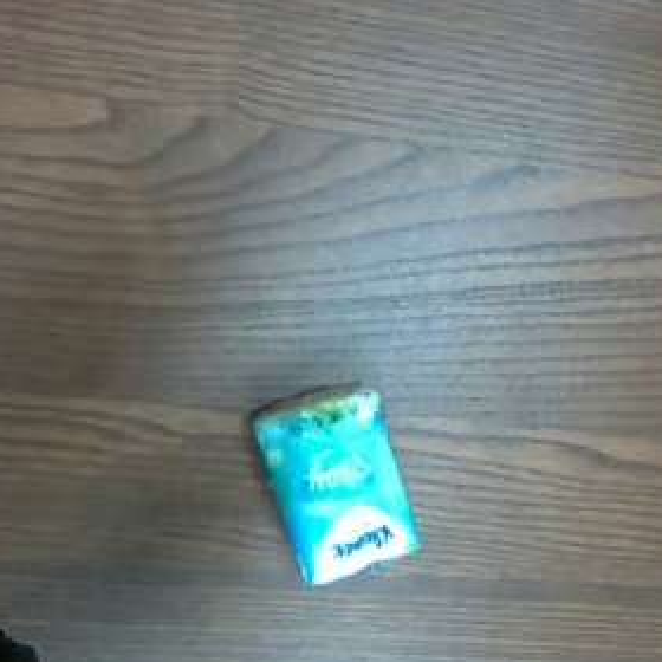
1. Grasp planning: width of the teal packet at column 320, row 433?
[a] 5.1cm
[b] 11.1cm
a
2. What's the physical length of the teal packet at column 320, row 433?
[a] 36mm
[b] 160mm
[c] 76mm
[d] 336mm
c
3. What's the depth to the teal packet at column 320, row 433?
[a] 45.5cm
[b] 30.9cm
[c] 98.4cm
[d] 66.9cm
b
